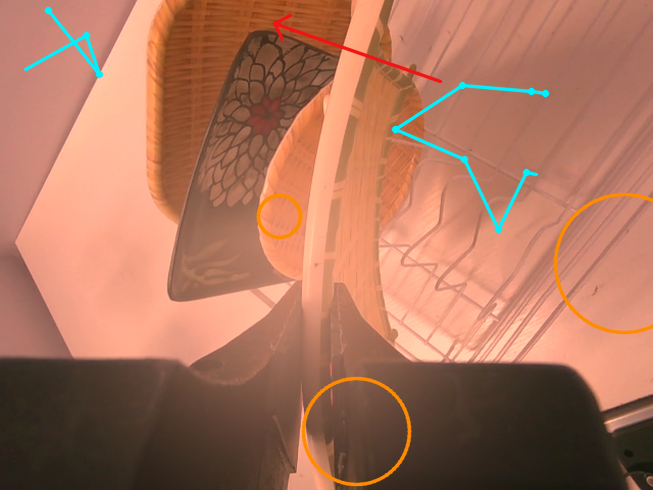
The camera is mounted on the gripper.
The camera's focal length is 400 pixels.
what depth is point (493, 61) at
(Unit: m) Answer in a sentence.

I'd estimate 0.34 m.

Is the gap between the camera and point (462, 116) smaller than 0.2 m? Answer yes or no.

No

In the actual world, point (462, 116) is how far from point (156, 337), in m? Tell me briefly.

About 0.55 m apart.

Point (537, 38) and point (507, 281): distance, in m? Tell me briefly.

roughly 0.20 m

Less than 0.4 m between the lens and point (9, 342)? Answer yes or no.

No

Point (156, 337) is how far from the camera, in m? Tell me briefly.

About 0.63 m.

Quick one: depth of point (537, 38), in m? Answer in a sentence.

It's 0.32 m away.

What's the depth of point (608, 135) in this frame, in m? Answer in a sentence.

It's 0.30 m away.

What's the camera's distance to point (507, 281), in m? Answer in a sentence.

Its depth is about 0.36 m.

